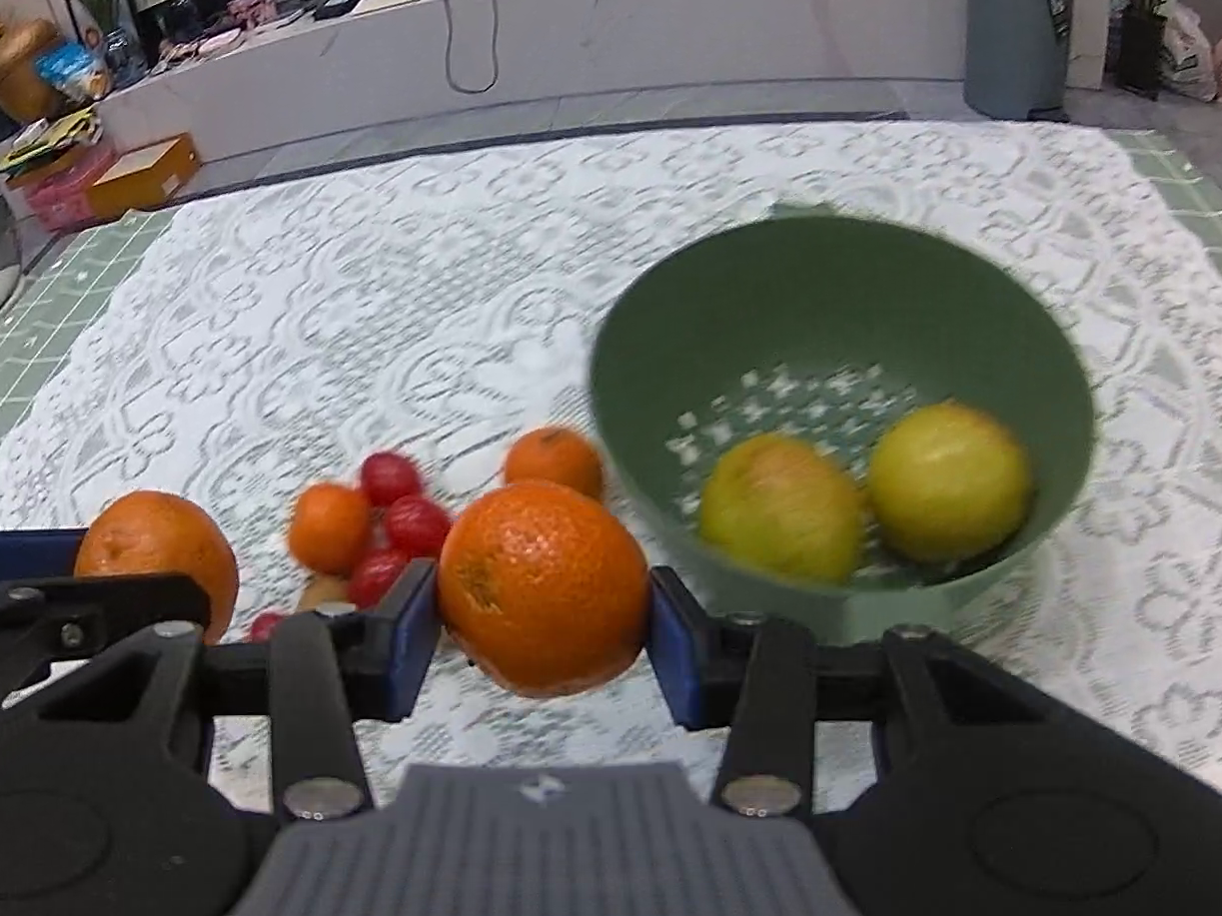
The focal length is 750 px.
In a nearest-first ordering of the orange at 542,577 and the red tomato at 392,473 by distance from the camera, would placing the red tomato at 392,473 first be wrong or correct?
wrong
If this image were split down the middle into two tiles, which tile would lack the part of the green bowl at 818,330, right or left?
left
